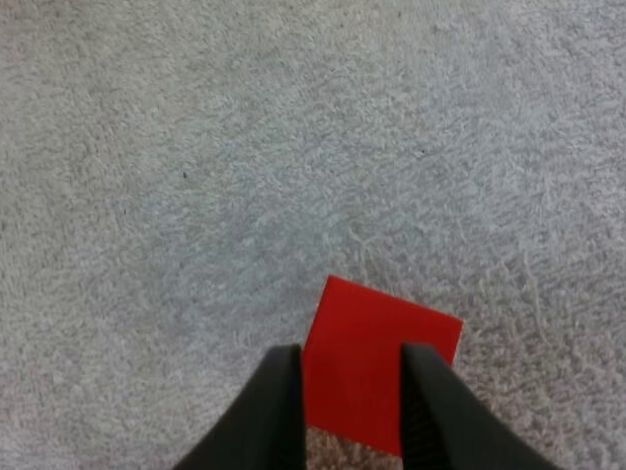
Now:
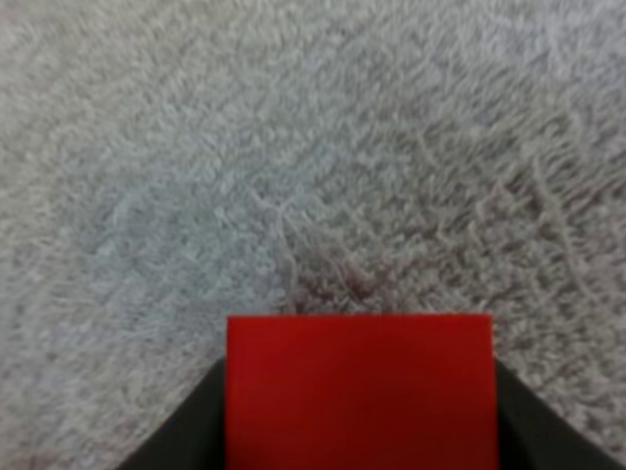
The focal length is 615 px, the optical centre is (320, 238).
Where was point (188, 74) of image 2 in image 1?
[324, 151]
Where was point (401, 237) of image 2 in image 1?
[435, 279]
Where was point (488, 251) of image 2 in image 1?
[488, 301]
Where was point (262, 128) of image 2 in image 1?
[362, 192]
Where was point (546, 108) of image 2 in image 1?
[537, 225]
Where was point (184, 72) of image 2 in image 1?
[322, 149]
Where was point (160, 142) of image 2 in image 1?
[298, 186]
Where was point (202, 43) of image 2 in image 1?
[336, 135]
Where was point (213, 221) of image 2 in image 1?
[320, 241]
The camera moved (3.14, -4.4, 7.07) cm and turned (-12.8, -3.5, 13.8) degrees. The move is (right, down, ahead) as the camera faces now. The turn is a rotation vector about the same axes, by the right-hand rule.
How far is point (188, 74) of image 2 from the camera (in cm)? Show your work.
In image 1: (324, 151)
Lens distortion: small
With the camera's turn undone = (324, 151) rotated by (12.8, 3.5, -13.8) degrees = (323, 2)
Shift in x = 323 - 188 = 135 px
Pixels from centre = 323 - 320 = 3 px
Depth = (focal length * move right - pixels from centre * move ahead) / shift = (615 * 3.14 - 3 * 7.07) / 135 = (1931.1 - 21.21) / 135 = 1909.89 / 135 = 14.1 cm
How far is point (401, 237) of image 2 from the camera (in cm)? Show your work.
In image 1: (435, 279)
Lens distortion: small
With the camera's turn undone = (435, 279) rotated by (12.8, 3.5, -13.8) degrees = (466, 107)
Shift in y = 107 - 237 = -130 px
Pixels from centre = 107 - 238 = -131 px
Depth = (focal length * move down - pixels from centre * move ahead) / shift = (615 * (-4.4) - (-131) * 7.07) / (-130) = (-2706 - (-926.17)) / (-130) = -1779.83 / (-130) = 13.7 cm
